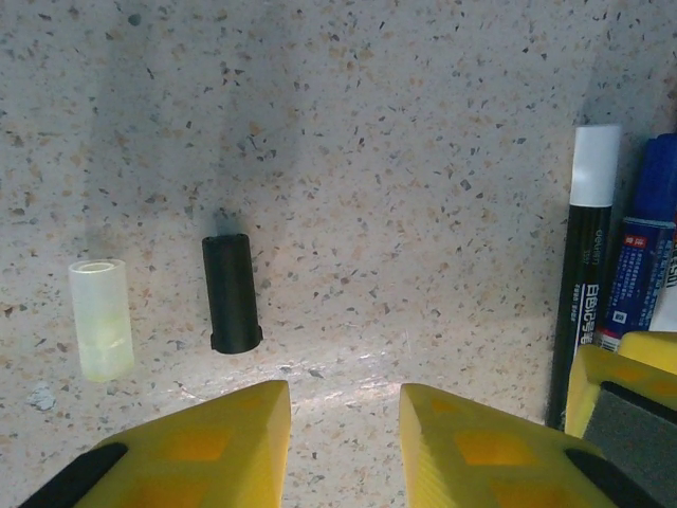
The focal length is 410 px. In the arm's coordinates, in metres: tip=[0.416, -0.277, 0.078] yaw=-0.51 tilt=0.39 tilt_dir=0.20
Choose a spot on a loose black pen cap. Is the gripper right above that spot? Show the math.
Loose black pen cap: pixel (231, 293)
Spot straight below the gripper: (295, 311)
Offset right in the picture ≈ -0.022 m
Offset up in the picture ≈ 0.013 m
Picture right, in the arm's axes = (cos(yaw), sin(yaw)) = (cos(-0.51), sin(-0.51)) = (0.873, -0.488)
Picture up, in the arm's axes = (-sin(yaw), cos(yaw)) = (0.488, 0.873)
Move = offset right × picture right + offset up × picture up = -0.022 × (0.873, -0.488) + 0.013 × (0.488, 0.873) = (-0.013, 0.022) m
Goal = tip + move = (0.416, -0.277) + (-0.013, 0.022) = (0.403, -0.255) m
Distance to move = √((-0.013)² + 0.022²) = 0.026 m
Lined up (within 0.02 m)? 0.026 ≥ 0.02, so no
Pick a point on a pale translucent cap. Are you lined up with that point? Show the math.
Pale translucent cap: pixel (102, 321)
Spot straight below the gripper: (295, 311)
Offset right in the picture ≈ -0.059 m
Offset up in the picture ≈ 0.008 m, after correcting for the viewing angle (in raw pixels, the point is below the landing spot)
Picture right, in the arm's axes = (cos(yaw), sin(yaw)) = (cos(-0.51), sin(-0.51)) = (0.873, -0.488)
Picture up, in the arm's axes = (-sin(yaw), cos(yaw)) = (0.488, 0.873)
Move = offset right × picture right + offset up × picture up = -0.059 × (0.873, -0.488) + 0.008 × (0.488, 0.873) = (-0.048, 0.036) m
Goal = tip + move = (0.416, -0.277) + (-0.048, 0.036) = (0.368, -0.241) m
Distance to move = √((-0.048)² + 0.036²) = 0.060 m
Lined up (within 0.02 m)? 0.060 ≥ 0.02, so no
